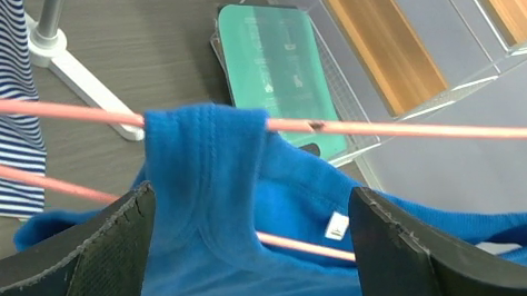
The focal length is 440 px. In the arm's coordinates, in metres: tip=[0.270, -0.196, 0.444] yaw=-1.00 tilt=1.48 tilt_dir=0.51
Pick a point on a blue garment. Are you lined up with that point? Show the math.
Blue garment: pixel (228, 180)
Going straight down, the gripper lands at: (216, 220)
Offset right in the image ≈ -0.005 m (as if seen from straight overhead; perspective puts the point's pixel right of the landing spot)
Offset up in the image ≈ 0.008 m
Image right, in the arm's axes = (cos(yaw), sin(yaw)) = (cos(-1.00), sin(-1.00)) = (0.540, -0.841)
Image up, in the arm's axes = (-sin(yaw), cos(yaw)) = (0.841, 0.540)
Move = offset right × image right + offset up × image up = -0.005 × (0.540, -0.841) + 0.008 × (0.841, 0.540) = (0.004, 0.009) m
Goal = tip + move = (0.270, -0.196) + (0.004, 0.009) = (0.274, -0.187) m
Length of the move = √(0.004² + 0.009²) = 0.010 m
Lined up (within 0.02 m)? 0.010 < 0.02, so yes
